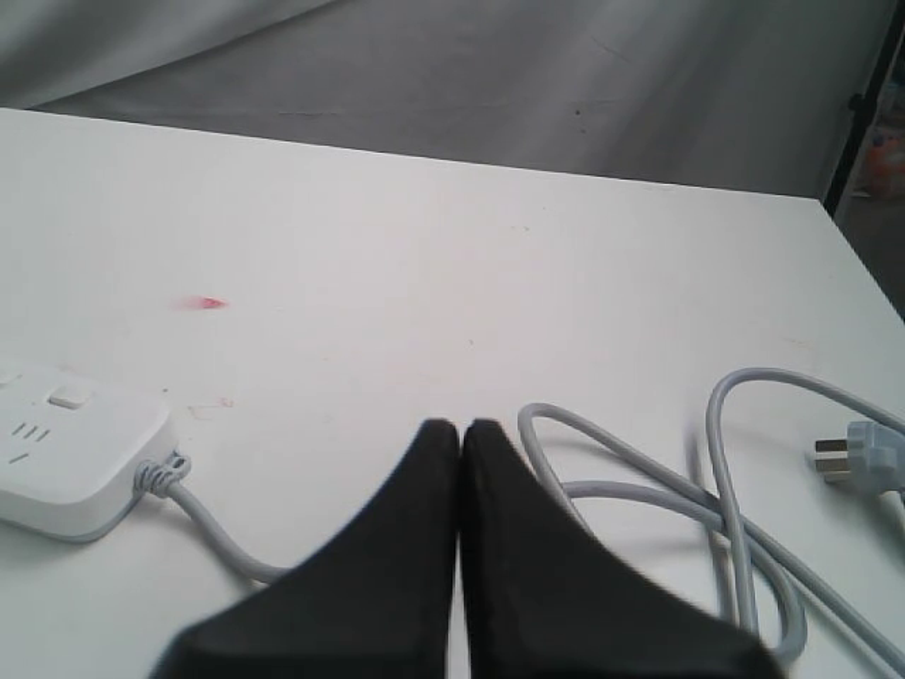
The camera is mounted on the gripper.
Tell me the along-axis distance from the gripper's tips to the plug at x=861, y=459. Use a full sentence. The gripper's remaining advance to be level with the plug at x=861, y=459 is 19.9 cm.
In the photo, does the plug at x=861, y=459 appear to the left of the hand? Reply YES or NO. NO
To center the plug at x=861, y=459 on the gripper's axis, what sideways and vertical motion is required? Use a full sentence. In gripper coordinates, pointing the fingers straight at the plug at x=861, y=459 calls for a shift of 20.5 cm right and 11.9 cm down.
